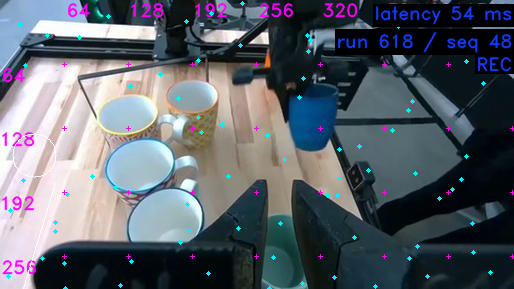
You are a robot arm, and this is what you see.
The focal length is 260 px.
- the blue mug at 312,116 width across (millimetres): 77
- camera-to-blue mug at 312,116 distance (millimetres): 422
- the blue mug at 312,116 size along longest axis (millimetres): 118
